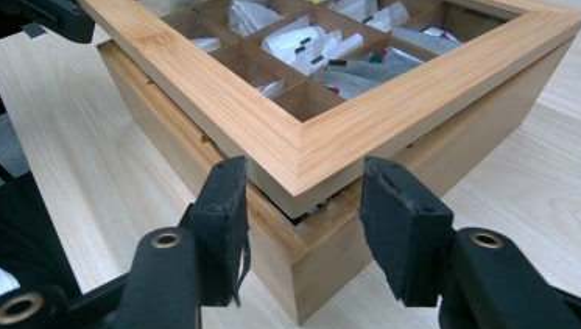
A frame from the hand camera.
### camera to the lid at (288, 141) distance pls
4.6 in.

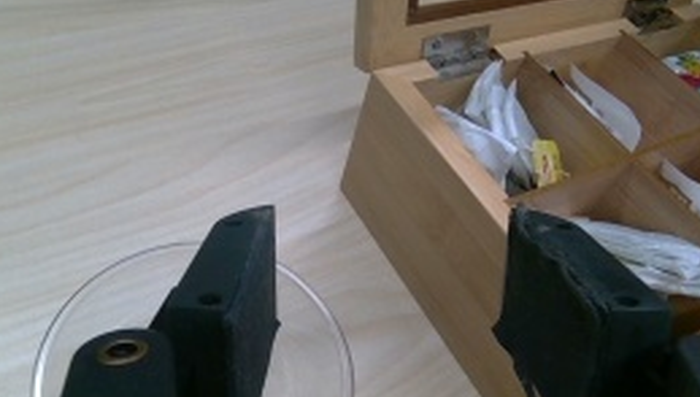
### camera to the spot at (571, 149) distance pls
10.3 in.

